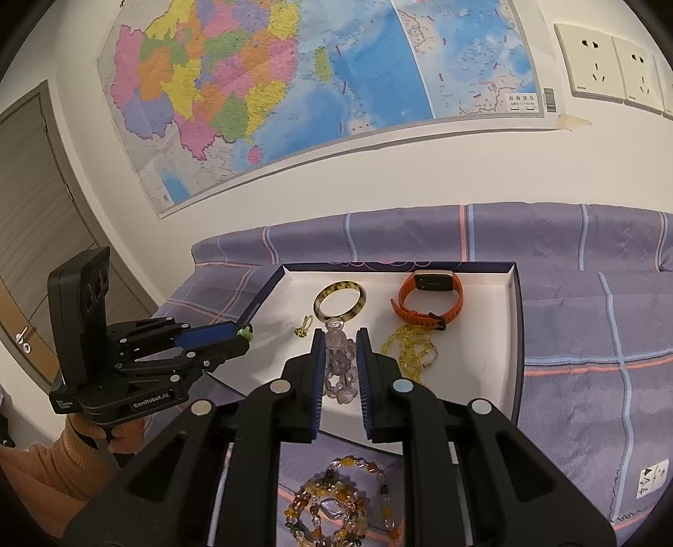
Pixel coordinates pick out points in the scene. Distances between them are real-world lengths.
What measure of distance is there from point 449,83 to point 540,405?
1.043 ft

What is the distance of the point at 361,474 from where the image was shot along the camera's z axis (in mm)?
150

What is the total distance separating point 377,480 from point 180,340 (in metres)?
0.195

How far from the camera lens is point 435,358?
0.205 m

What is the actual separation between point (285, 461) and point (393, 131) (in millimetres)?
366

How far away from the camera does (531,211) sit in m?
0.244

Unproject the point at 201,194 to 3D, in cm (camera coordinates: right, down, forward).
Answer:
(-31.0, -17.2, 50.3)

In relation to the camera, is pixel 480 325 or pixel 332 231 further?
pixel 332 231

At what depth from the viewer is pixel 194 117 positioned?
1.187 ft

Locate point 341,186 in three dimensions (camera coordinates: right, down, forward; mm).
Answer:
(3, -123, 363)

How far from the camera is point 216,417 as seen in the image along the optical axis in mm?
63

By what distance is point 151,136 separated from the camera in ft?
1.433

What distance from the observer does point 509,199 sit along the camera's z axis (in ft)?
0.867

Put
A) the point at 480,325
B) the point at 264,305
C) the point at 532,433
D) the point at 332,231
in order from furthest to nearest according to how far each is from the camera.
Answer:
the point at 332,231
the point at 264,305
the point at 480,325
the point at 532,433

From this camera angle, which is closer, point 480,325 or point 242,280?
point 480,325

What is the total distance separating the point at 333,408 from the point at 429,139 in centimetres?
30.5

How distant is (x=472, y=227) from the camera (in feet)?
0.946

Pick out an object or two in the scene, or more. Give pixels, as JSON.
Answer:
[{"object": "orange sleeve", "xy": [46, 463]}, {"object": "checked purple cloth", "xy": [589, 400]}, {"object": "amber bead bracelet", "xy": [336, 505]}, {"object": "clear crystal bracelet", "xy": [338, 366]}]
